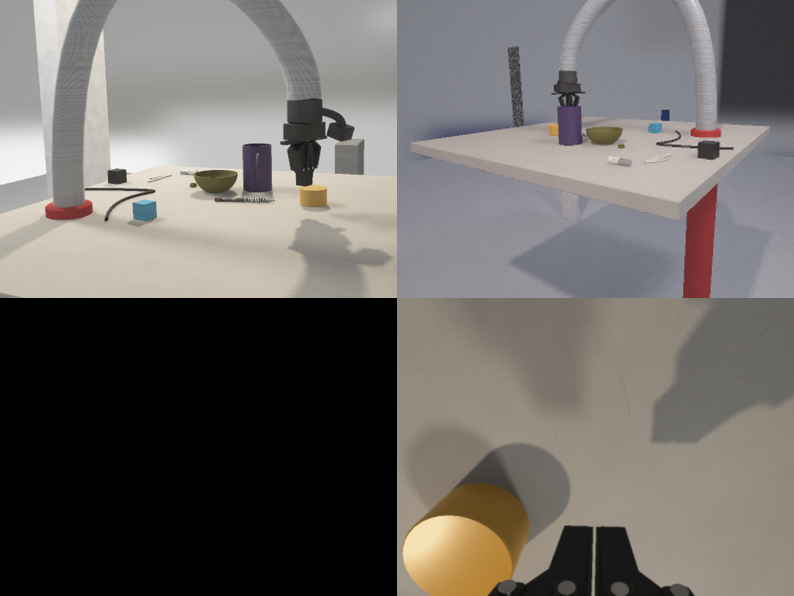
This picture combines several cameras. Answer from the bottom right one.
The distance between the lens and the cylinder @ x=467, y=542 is 128 mm.
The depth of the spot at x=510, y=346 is 133 mm.
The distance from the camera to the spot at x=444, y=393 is 140 mm.
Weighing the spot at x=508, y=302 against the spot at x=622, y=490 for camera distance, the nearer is the spot at x=508, y=302.
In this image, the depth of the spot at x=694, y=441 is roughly 147 mm.
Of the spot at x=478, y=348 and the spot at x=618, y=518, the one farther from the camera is the spot at x=618, y=518.
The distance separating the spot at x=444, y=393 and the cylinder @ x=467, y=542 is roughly 73 mm.
